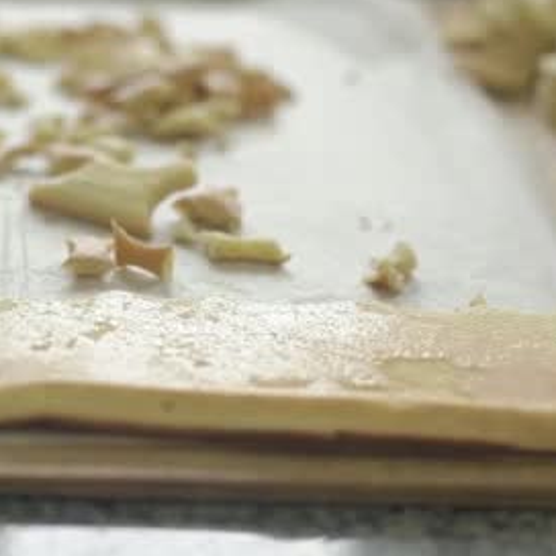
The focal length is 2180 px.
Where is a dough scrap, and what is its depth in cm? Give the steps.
Location: (113, 193)
Edge pixels: (31, 199), (193, 184)
Apparent size = √((193 - 31)² + (199 - 184)²) = 163 px
Actual size ≈ 5.0 cm
Distance = focal length · actual size / apparent size = 2180 · 5.0 / 163 = 66.9 cm
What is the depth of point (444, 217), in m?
0.69
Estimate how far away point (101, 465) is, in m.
0.53
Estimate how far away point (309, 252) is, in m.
0.66
